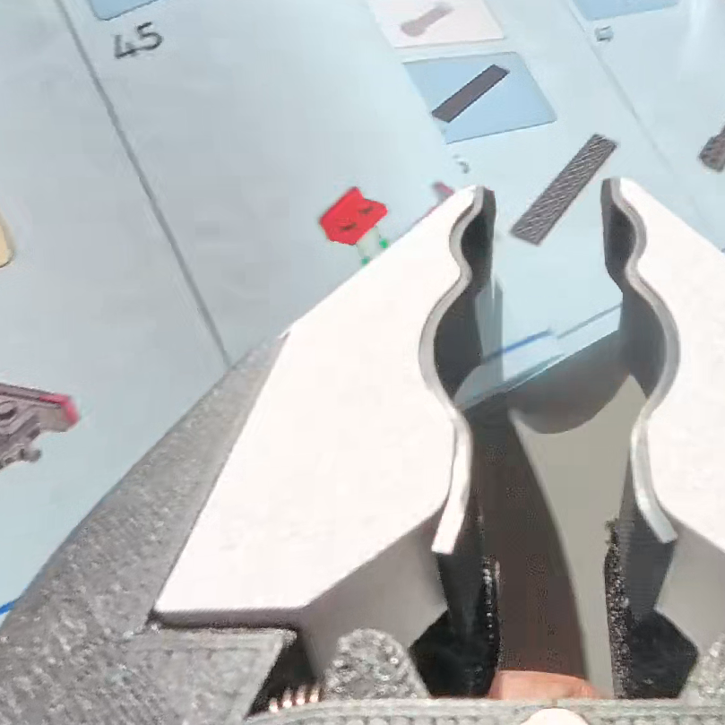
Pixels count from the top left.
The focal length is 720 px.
### Pixel (119, 367): less than 3 in from camera?
No.

### Guess how far pixel (539, 663) is from the lens.
6.6 in.

### In the actual world, pixel (710, 315) is how far from pixel (305, 56)?
4.5 in.

### Between pixel (305, 56) and pixel (710, 315), what's closest to the camera?
Pixel (710, 315).

### What's the spatial distance between pixel (539, 663) and pixel (422, 201)?
4.2 in.

### Of pixel (389, 507) and pixel (422, 201), which is a longer way from the camera?
Pixel (422, 201).

### Estimate the distance from the camera to pixel (187, 312).
6.1 in.

